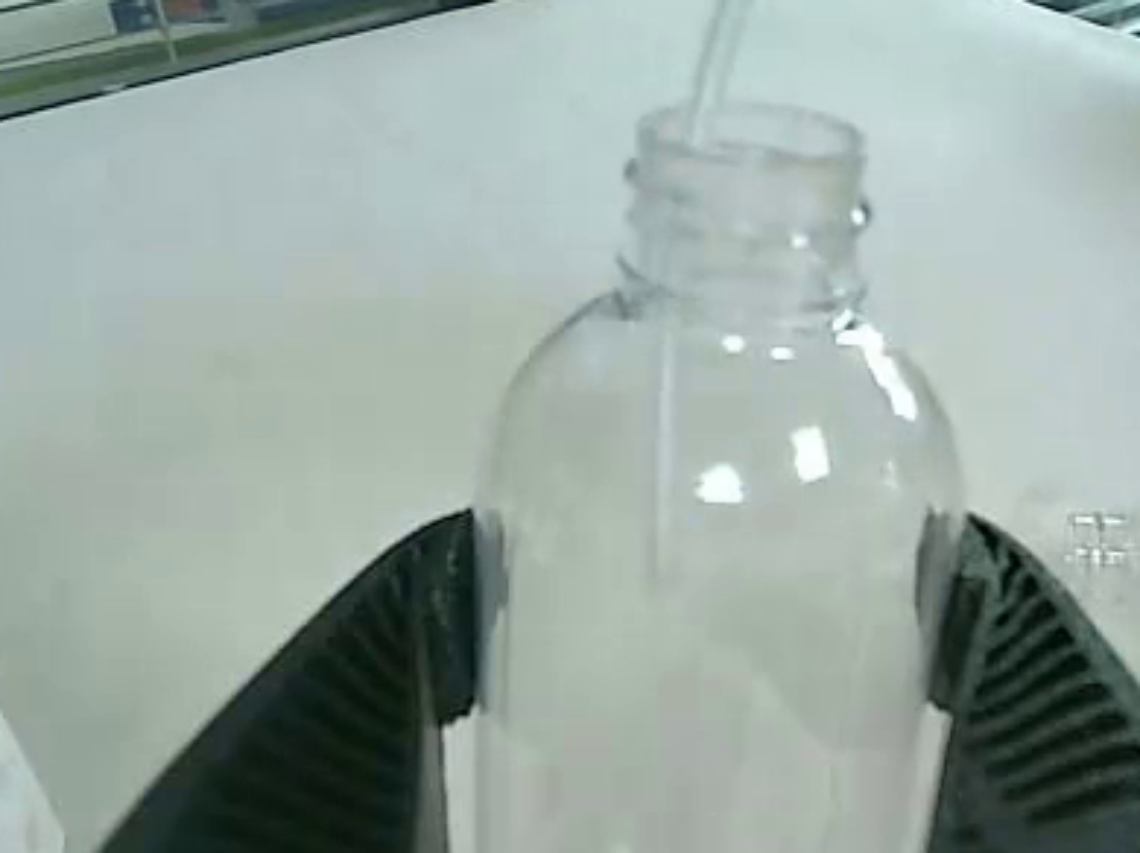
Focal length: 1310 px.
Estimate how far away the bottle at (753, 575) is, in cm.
12.6
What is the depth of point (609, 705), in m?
0.124
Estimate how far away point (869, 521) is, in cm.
12.0
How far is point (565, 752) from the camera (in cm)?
12.7
